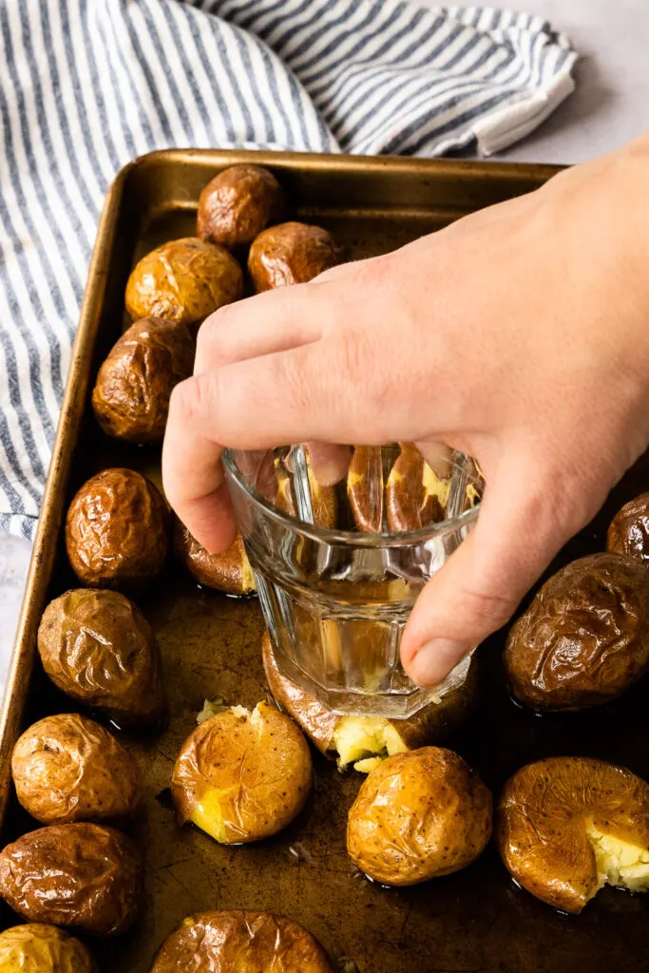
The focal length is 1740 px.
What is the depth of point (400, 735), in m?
0.588
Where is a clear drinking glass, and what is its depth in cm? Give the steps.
Pixel: (351, 562)
Edges: (349, 448), (353, 715)
Apparent span = √((353 - 349)² + (715 - 448)²) = 267 px
Physical span ≈ 9.2 cm
Distance from the camera = focal length · physical span / apparent span = 1740 · 9.2 / 267 = 60.0 cm
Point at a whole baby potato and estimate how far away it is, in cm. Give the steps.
Pixel: (418, 817)
Edges: (353, 858), (480, 779)
Apparent span = √((480 - 353)² + (858 - 779)²) = 150 px
Physical span ≈ 4.8 cm
Distance from the camera = focal length · physical span / apparent span = 1740 · 4.8 / 150 = 55.7 cm
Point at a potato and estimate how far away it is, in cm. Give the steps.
Pixel: (367, 728)
Edges: (277, 702), (462, 722)
Apparent span = √((462 - 277)² + (722 - 702)²) = 186 px
Physical span ≈ 6.4 cm
Distance from the camera = focal length · physical span / apparent span = 1740 · 6.4 / 186 = 59.9 cm
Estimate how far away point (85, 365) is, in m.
0.694
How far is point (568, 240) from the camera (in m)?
0.467
